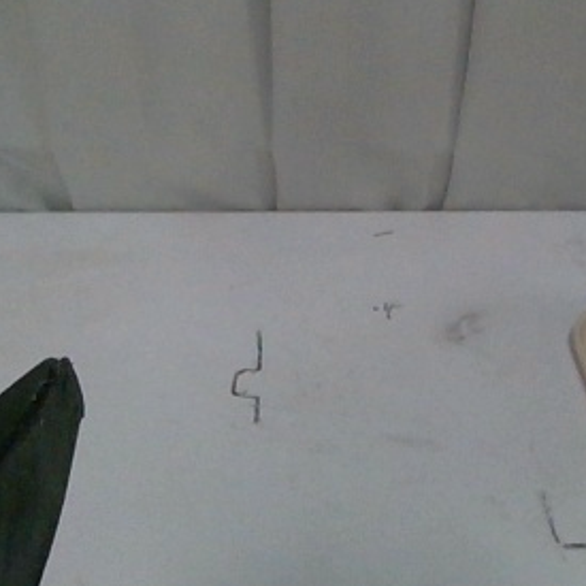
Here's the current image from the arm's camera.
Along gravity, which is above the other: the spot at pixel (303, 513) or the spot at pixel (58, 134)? the spot at pixel (58, 134)
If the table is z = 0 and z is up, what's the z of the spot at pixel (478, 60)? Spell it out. thirteen centimetres
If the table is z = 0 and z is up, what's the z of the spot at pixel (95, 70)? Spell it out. twelve centimetres
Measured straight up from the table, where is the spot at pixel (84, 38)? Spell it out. fifteen centimetres
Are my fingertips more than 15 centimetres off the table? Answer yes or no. yes
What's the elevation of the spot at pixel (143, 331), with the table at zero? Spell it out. zero centimetres
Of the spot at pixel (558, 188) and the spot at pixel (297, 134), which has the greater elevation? the spot at pixel (297, 134)
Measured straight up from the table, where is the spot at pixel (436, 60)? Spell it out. thirteen centimetres
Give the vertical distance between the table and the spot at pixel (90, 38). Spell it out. fifteen centimetres
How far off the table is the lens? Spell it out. thirty-three centimetres
